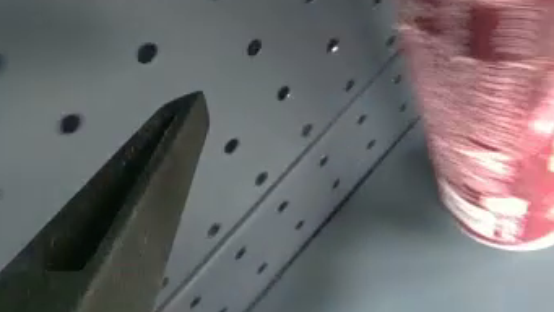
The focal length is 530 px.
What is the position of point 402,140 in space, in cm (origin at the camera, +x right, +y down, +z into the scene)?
(6.4, -0.8, 26.6)

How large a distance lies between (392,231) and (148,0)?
0.157 metres

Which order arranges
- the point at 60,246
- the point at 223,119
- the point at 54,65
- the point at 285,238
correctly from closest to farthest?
the point at 60,246
the point at 54,65
the point at 223,119
the point at 285,238

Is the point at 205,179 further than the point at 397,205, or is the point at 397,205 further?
the point at 397,205

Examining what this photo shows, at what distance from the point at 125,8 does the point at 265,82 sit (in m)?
0.055

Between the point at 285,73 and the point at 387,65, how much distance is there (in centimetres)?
5.9

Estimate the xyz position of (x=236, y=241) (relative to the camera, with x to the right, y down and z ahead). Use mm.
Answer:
(-14, 33, 213)

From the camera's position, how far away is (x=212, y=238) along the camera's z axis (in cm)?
20.2

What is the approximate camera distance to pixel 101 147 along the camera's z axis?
14.9 centimetres

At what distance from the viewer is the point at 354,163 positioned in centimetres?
24.6

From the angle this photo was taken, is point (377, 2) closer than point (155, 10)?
No

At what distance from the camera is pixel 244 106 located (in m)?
0.176

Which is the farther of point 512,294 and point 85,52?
point 512,294

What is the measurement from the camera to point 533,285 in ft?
0.707

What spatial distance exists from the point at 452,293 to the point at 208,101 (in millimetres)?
136

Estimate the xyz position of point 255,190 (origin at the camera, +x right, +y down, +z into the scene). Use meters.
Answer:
(-0.007, 0.013, 0.204)

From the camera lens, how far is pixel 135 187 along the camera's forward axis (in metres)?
0.100

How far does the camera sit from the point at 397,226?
247 mm

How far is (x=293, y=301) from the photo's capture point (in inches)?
9.67

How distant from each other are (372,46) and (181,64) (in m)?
0.084

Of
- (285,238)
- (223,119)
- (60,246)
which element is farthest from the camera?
(285,238)

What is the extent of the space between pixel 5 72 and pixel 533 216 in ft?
0.571

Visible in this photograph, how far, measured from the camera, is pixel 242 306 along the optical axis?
9.56 inches
